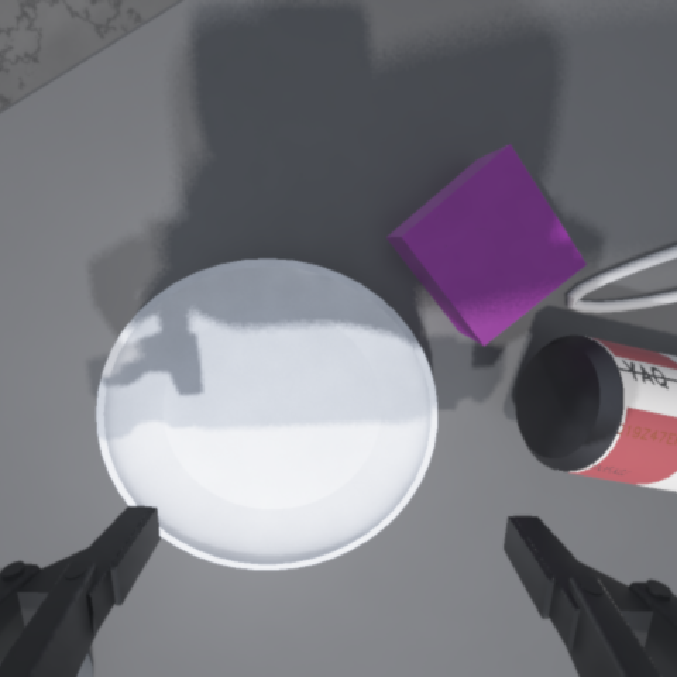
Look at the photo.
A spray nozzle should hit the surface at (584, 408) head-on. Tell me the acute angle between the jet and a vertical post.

around 90 degrees

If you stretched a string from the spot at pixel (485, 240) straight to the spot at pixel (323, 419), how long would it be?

around 97 mm

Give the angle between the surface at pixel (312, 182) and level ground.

around 0 degrees

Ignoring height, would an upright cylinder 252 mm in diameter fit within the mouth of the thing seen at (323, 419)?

no

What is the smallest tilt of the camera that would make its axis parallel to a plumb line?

around 15 degrees

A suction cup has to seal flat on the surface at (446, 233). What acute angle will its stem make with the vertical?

around 0 degrees

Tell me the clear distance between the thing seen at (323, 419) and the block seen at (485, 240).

around 17 mm

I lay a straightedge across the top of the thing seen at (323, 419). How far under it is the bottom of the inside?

around 14 mm

